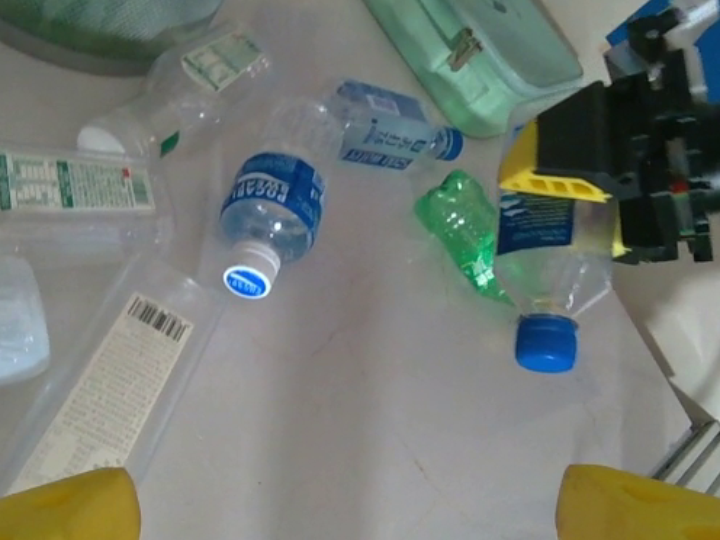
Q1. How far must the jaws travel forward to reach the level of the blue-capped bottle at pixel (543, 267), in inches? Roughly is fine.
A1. 8 in.

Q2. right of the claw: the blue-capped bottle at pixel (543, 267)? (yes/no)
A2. Yes.

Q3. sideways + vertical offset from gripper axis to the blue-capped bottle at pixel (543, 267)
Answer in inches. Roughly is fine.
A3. Right: 4 in and down: 2 in.

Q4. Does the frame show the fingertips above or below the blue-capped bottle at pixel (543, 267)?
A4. Below.

